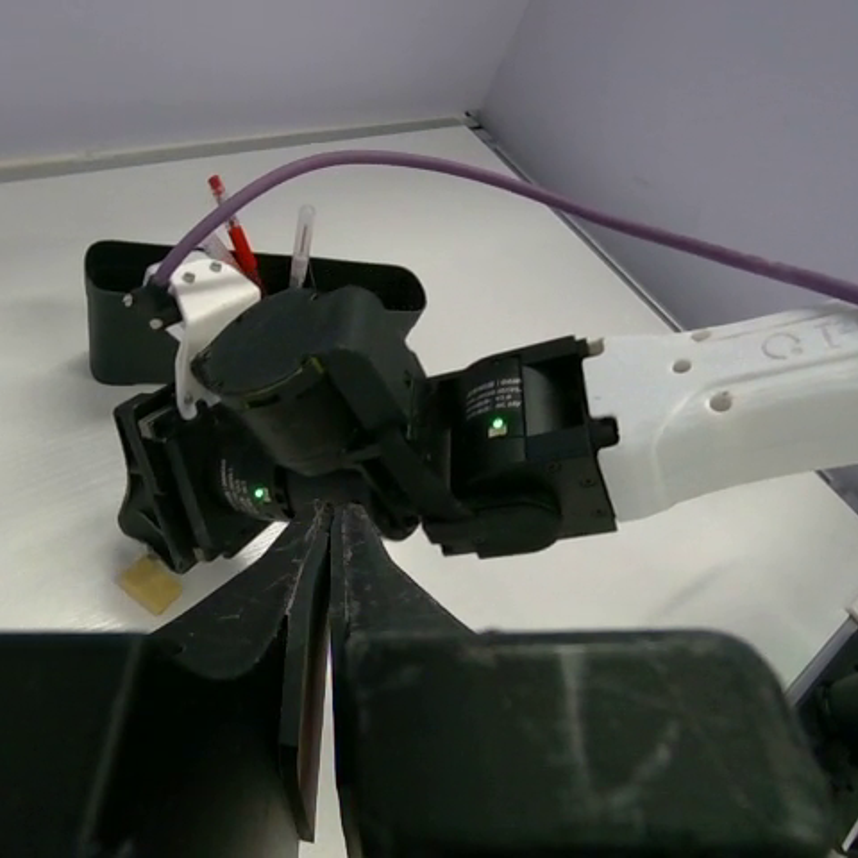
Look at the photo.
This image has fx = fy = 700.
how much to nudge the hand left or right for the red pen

2.9 in left

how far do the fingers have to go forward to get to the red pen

12.8 in

